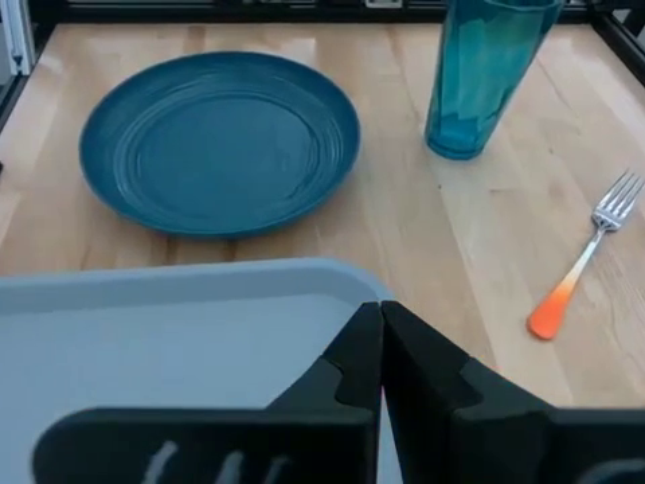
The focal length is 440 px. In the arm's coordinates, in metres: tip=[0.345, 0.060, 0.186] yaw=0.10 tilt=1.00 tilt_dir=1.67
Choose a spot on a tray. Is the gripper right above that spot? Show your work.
Tray: at (191, 335)
Spot straight below the gripper: (352, 467)
Error right in the image ~ -0.111 m
Error up in the image ~ 0.083 m
Image right, in the arm's axes = (cos(yaw), sin(yaw)) = (cos(0.10), sin(0.10)) = (0.995, 0.100)
Image up, in the arm's axes = (-sin(yaw), cos(yaw)) = (-0.100, 0.995)
Move = error right * image right + error up * image up = -0.111 * (0.995, 0.100) + 0.083 * (-0.100, 0.995) = (-0.119, 0.071) m
Goal = tip + move = (0.345, 0.060) + (-0.119, 0.071) = (0.226, 0.131) m
Length of the move = sqrt((-0.119)**2 + 0.071**2) = 0.139 m
Lined up (within 0.02 m)? 0.139 >= 0.02, so no
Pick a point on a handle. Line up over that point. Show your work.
Handle: at (546, 317)
Spot straight below the gripper: (352, 467)
Error right in the image ~ 0.148 m
Error up in the image ~ 0.103 m
Image right, in the arm's axes = (cos(yaw), sin(yaw)) = (cos(0.10), sin(0.10)) = (0.995, 0.100)
Image up, in the arm's axes = (-sin(yaw), cos(yaw)) = (-0.100, 0.995)
Move = error right * image right + error up * image up = 0.148 * (0.995, 0.100) + 0.103 * (-0.100, 0.995) = (0.137, 0.117) m
Goal = tip + move = (0.345, 0.060) + (0.137, 0.117) = (0.482, 0.177) m
Length of the move = sqrt(0.137**2 + 0.117**2) = 0.180 m
Lined up already (within 0.02 m)? 0.180 >= 0.02, so no
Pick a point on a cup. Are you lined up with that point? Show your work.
Cup: at (496, 28)
Spot straight below the gripper: (352, 467)
Error right in the image ~ 0.109 m
Error up in the image ~ 0.272 m
Image right, in the arm's axes = (cos(yaw), sin(yaw)) = (cos(0.10), sin(0.10)) = (0.995, 0.100)
Image up, in the arm's axes = (-sin(yaw), cos(yaw)) = (-0.100, 0.995)
Move = error right * image right + error up * image up = 0.109 * (0.995, 0.100) + 0.272 * (-0.100, 0.995) = (0.081, 0.282) m
Goal = tip + move = (0.345, 0.060) + (0.081, 0.282) = (0.426, 0.342) m
Length of the move = sqrt(0.081**2 + 0.282**2) = 0.293 m
Lined up (within 0.02 m)? 0.293 >= 0.02, so no
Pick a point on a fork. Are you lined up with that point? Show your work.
Fork: at (616, 206)
Spot straight below the gripper: (352, 467)
Error right in the image ~ 0.247 m
Error up in the image ~ 0.217 m
Image right, in the arm's axes = (cos(yaw), sin(yaw)) = (cos(0.10), sin(0.10)) = (0.995, 0.100)
Image up, in the arm's axes = (-sin(yaw), cos(yaw)) = (-0.100, 0.995)
Move = error right * image right + error up * image up = 0.247 * (0.995, 0.100) + 0.217 * (-0.100, 0.995) = (0.224, 0.241) m
Goal = tip + move = (0.345, 0.060) + (0.224, 0.241) = (0.569, 0.301) m
Length of the move = sqrt(0.224**2 + 0.241**2) = 0.329 m
Lined up (within 0.02 m)? 0.329 >= 0.02, so no
